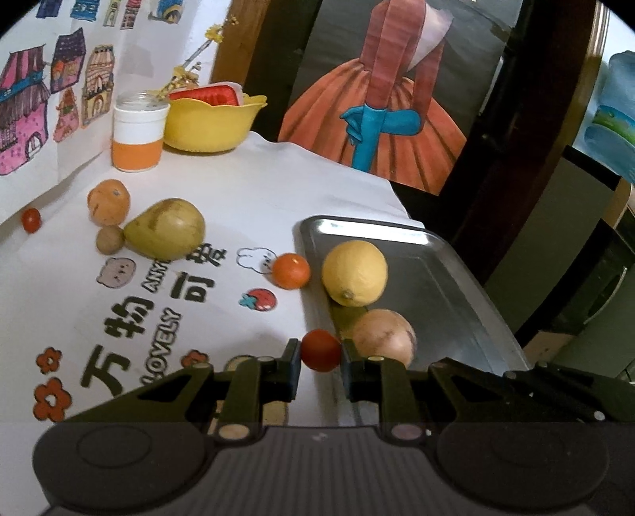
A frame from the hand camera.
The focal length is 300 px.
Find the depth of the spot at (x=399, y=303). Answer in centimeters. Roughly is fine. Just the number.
28
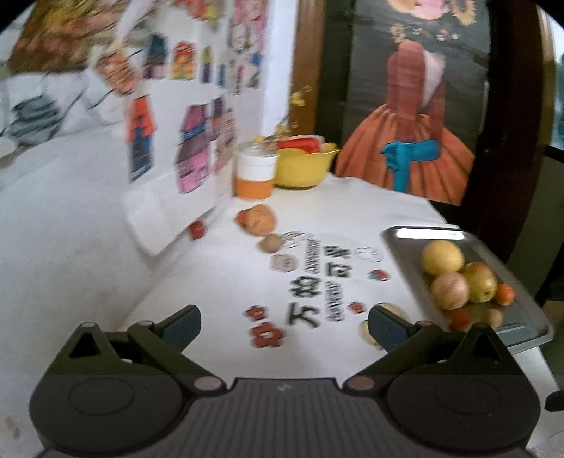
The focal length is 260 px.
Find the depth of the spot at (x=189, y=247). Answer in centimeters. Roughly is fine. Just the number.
34
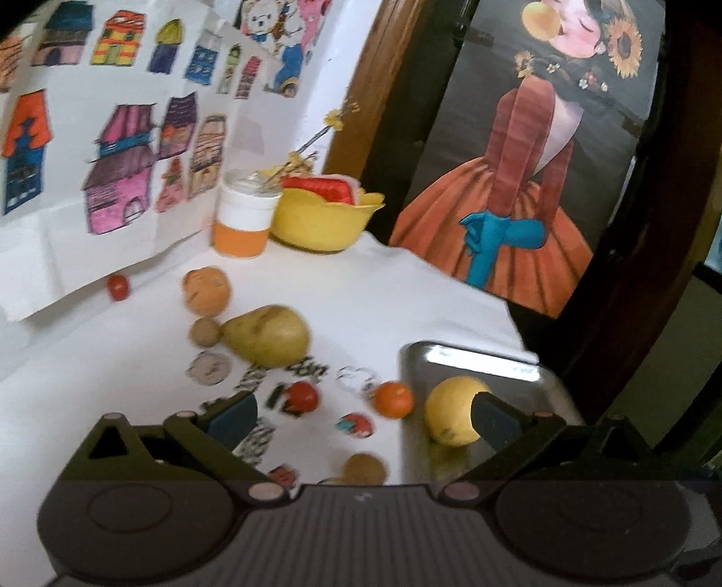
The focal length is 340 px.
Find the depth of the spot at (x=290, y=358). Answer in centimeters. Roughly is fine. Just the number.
26
